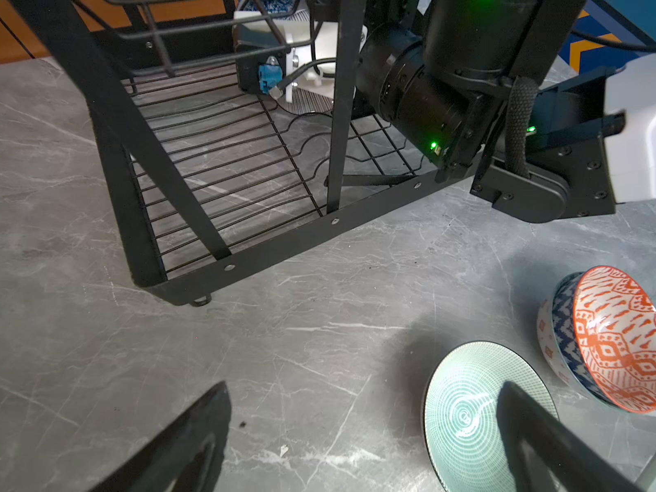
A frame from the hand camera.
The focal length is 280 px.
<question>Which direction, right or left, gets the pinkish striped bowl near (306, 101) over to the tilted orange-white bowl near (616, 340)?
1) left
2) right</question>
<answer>2</answer>
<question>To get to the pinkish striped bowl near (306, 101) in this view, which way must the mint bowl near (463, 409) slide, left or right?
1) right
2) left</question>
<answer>2</answer>
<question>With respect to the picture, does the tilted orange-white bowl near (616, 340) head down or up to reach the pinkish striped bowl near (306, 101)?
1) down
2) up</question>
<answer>2</answer>
